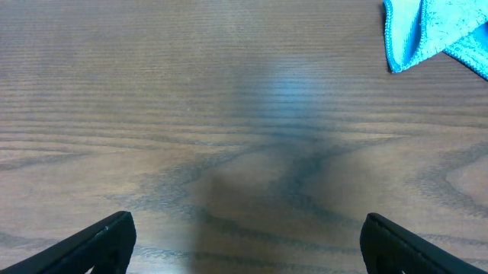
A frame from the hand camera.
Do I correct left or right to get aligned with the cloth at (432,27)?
Right
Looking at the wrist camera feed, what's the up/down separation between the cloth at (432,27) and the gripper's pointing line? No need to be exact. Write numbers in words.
Six centimetres up
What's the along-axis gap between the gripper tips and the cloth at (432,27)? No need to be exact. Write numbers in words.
Eighteen centimetres
